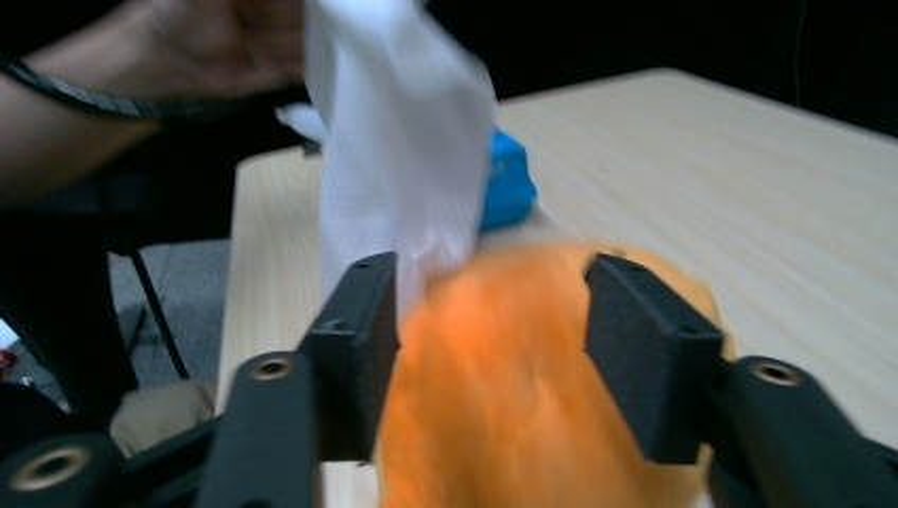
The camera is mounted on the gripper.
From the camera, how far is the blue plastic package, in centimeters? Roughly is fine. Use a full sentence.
The camera sees the blue plastic package at a depth of 35 cm.
